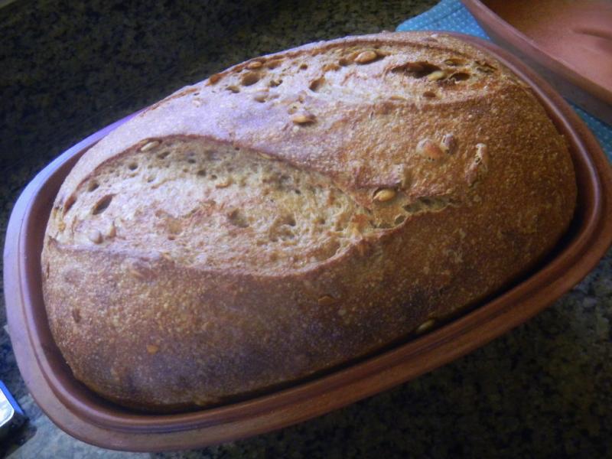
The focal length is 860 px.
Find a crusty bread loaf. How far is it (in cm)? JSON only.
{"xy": [298, 216], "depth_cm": 46.6}
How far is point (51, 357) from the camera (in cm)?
47.3
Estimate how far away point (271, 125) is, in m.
0.477
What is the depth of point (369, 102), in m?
0.478
